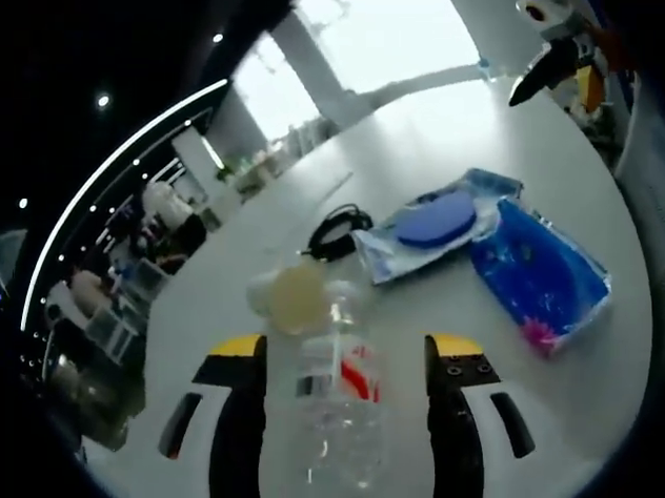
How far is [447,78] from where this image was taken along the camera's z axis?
1487 millimetres

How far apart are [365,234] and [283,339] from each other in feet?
0.522

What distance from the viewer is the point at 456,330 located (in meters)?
0.148

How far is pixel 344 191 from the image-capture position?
1.519 ft

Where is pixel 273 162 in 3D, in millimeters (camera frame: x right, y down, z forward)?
(-913, -1308, 3133)

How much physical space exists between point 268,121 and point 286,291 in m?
4.318

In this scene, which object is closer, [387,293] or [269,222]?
[387,293]

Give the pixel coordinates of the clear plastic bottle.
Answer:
(340, 402)

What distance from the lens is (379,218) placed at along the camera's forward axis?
0.322m

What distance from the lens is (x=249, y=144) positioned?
4.371m

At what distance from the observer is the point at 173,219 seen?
6.458 feet

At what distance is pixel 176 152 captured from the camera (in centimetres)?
413.2

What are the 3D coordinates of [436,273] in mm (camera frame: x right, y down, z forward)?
(100, 24, 199)

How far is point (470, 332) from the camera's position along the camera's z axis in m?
0.139

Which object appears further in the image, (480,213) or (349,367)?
(480,213)

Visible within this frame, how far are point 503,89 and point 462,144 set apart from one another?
775 mm

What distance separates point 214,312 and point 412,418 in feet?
1.217

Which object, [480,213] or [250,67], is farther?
[250,67]
